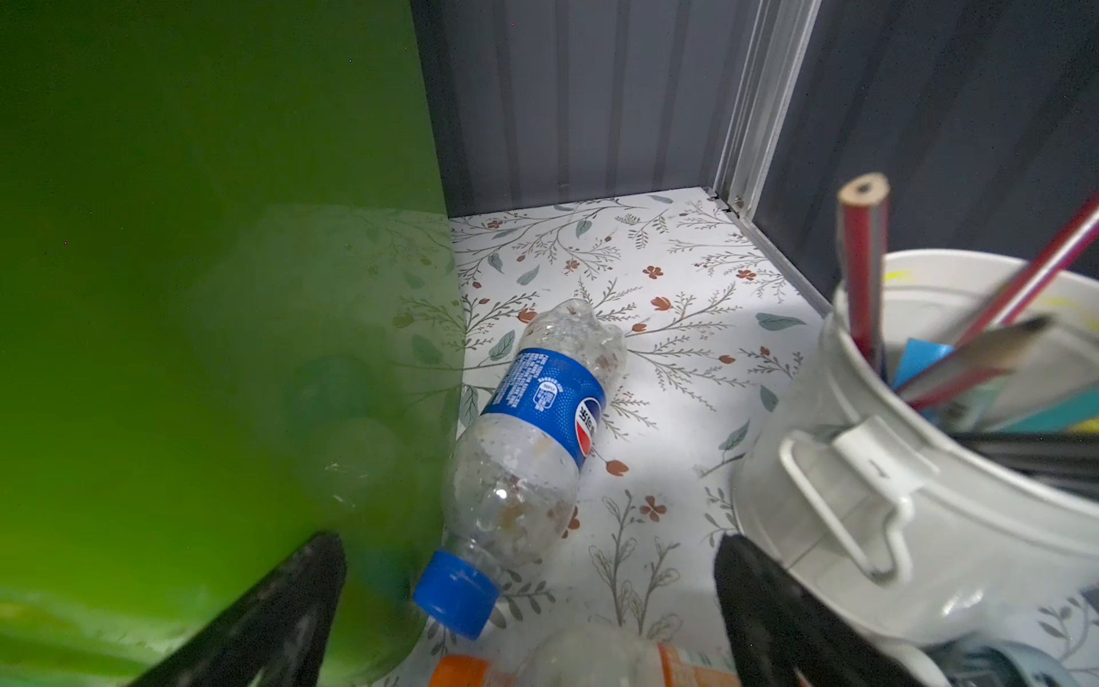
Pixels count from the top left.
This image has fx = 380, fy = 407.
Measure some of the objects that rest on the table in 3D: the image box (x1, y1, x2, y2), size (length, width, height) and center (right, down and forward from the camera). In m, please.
- clear plastic pepsi bottle: [413, 299, 627, 639]; [0.145, 0.053, 0.059]; [-0.007, 0.052, 0.191] m

